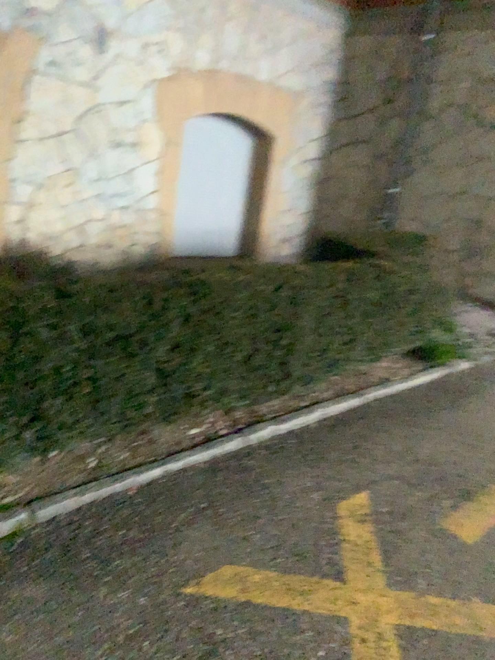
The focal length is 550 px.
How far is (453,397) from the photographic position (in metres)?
3.62

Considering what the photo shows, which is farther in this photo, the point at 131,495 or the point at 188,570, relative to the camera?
the point at 131,495

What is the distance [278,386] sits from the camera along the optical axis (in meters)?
2.75

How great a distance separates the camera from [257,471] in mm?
2490

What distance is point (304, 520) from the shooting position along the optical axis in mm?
2219

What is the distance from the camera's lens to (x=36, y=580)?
1.76 meters

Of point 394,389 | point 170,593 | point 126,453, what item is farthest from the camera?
point 394,389

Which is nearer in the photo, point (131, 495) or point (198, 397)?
point (131, 495)

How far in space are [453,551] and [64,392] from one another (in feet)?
5.35

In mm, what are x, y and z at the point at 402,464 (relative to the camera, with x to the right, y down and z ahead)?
(783, 711, 2744)

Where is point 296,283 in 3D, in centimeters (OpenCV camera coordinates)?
(25, -20, 272)

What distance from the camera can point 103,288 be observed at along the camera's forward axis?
2.15 meters

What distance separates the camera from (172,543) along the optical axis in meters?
1.99

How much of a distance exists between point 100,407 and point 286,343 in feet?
3.28

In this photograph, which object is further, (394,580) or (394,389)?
(394,389)

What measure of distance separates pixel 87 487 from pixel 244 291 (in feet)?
3.55

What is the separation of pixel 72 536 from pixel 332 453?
1321 mm

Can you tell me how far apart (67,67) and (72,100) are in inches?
10.4

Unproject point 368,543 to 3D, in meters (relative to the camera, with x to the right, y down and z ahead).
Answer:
(0.48, 0.87, 2.14)

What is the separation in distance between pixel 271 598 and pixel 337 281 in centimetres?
165

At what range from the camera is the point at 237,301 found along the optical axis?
250cm

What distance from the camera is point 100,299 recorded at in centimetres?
208

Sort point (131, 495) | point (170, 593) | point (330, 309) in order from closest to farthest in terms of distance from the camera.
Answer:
point (170, 593)
point (131, 495)
point (330, 309)
